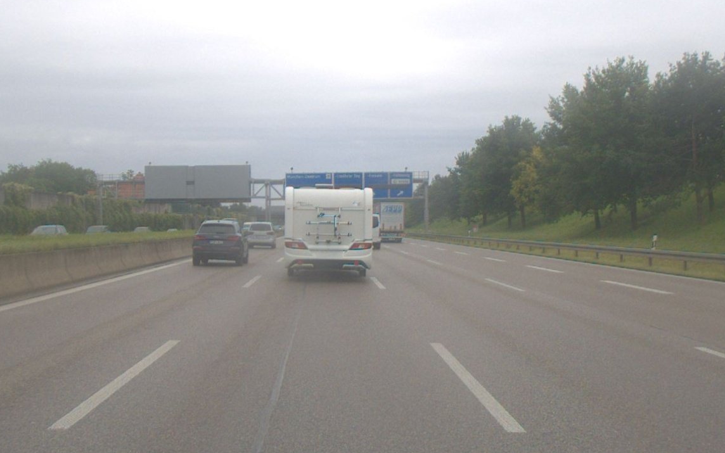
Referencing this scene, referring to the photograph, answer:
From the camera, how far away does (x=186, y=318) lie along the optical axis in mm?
16740

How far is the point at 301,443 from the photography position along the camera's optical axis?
7267 millimetres

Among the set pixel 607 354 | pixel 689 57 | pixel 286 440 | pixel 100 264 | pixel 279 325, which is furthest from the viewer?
pixel 689 57

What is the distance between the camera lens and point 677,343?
14.1 metres

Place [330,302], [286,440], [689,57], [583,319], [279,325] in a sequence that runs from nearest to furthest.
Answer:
[286,440] < [279,325] < [583,319] < [330,302] < [689,57]

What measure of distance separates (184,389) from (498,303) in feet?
41.2

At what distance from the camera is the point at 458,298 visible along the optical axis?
22491 millimetres

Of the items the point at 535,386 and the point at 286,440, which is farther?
the point at 535,386

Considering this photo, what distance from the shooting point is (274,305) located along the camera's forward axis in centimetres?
1965

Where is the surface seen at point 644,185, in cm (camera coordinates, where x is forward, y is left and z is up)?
(8012, -2197, 303)

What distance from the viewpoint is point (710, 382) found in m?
10.6

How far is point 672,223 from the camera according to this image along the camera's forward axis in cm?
7553

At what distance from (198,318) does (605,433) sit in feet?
33.6

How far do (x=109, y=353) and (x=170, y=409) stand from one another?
3912 mm

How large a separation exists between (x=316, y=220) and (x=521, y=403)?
18.3 metres

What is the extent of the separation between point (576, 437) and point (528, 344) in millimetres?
6185

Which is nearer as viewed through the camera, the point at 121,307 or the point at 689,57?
the point at 121,307

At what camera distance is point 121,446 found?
711cm

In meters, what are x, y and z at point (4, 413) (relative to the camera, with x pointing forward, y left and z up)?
(8.28, 2.91, -1.45)

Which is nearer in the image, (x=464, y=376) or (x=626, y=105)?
(x=464, y=376)

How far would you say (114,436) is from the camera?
7421 mm

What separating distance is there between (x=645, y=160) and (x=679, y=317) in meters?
53.1

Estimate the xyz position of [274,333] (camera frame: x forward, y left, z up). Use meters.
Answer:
(14.96, 1.28, -1.49)
